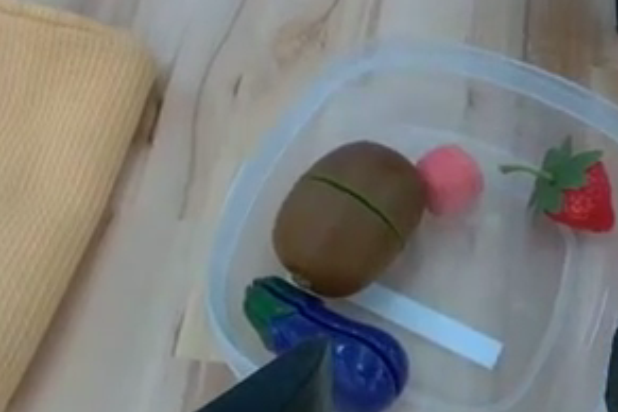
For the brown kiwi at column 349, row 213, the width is 6 cm.
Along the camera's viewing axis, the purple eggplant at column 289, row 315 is 27 cm out.
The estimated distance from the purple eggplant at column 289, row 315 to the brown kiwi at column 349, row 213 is 5 cm.
